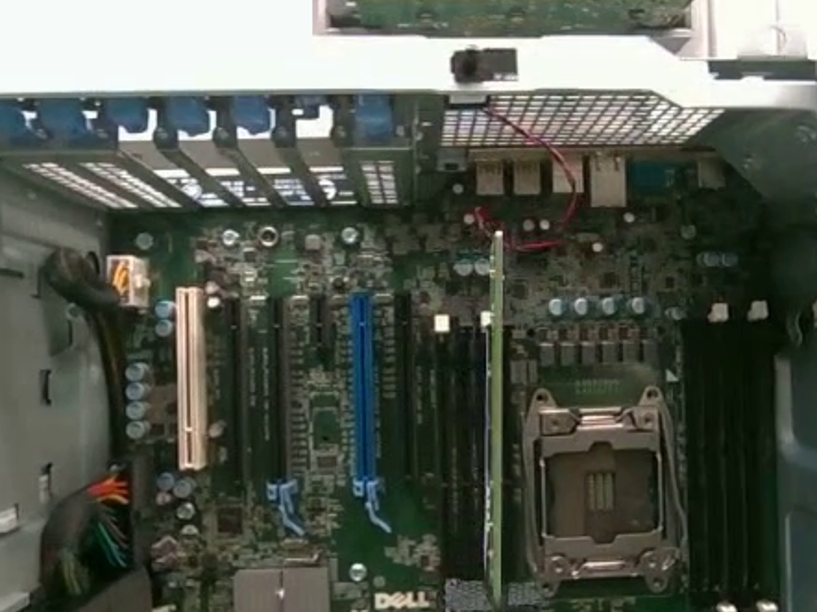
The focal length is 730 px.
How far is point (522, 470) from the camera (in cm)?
35.9
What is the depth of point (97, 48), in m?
0.208
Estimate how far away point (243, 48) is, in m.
0.210
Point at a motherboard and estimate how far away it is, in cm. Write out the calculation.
Position in the image: (463, 398)
Endpoints: (148, 456), (770, 422)
Size in pixels = sqrt((770 - 148)**2 + (456 - 422)**2) = 623 px
True size ~ 30.8 cm
Depth = focal length * true size / size in pixels = 730 * 30.8 / 623 = 36.1 cm
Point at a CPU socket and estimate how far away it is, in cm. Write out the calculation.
Position in the image: (601, 477)
Endpoints: (601, 408), (605, 577)
Size in pixels = sqrt((605 - 601)**2 + (577 - 408)**2) = 169 px
True size ~ 8.3 cm
Depth = focal length * true size / size in pixels = 730 * 8.3 / 169 = 35.9 cm
